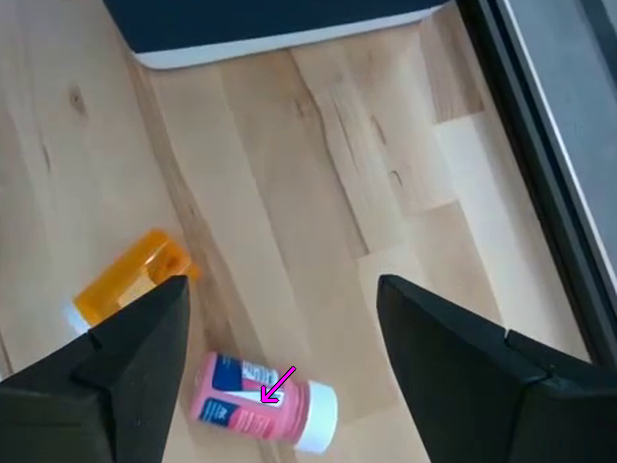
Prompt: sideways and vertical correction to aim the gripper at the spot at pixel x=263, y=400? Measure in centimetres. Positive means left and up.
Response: (1, -12)

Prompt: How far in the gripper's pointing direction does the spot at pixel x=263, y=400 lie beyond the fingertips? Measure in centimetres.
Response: 10

